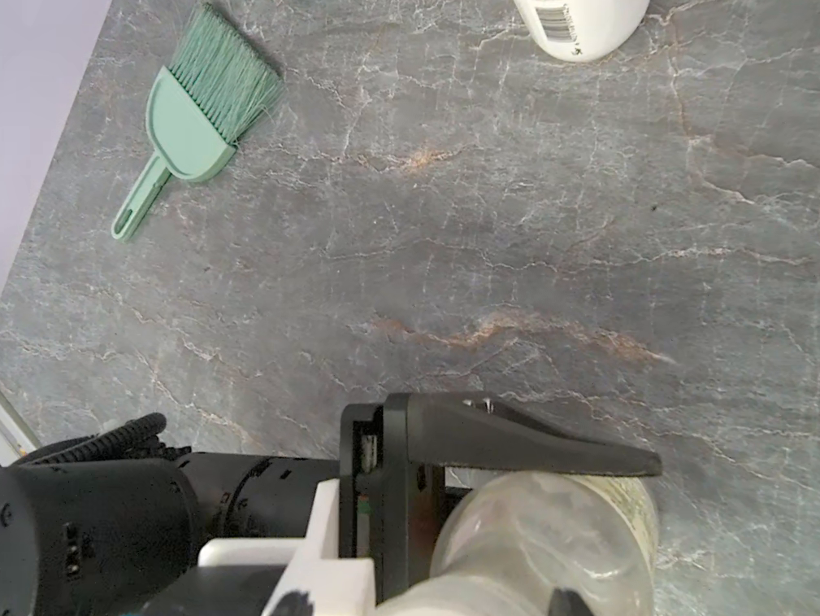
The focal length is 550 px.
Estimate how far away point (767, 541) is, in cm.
23.6
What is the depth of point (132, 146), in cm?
48.5
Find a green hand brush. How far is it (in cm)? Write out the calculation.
Position in the image: (217, 84)
Edges: (127, 239), (245, 39)
Apparent size = sqrt((245 - 127)^2 + (239 - 39)^2) = 232 px
Actual size ≈ 18.4 cm
Depth = focal length * actual size / apparent size = 550 * 18.4 / 232 = 43.6 cm
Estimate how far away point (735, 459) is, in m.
0.246
